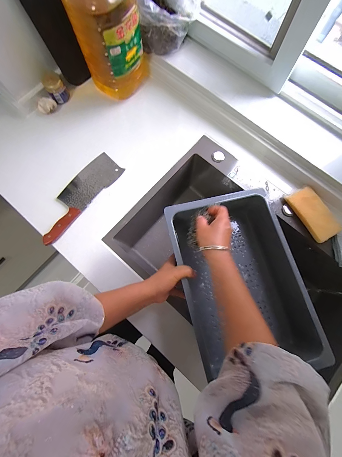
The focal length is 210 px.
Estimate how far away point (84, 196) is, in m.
0.577
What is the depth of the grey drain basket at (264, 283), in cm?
47.4
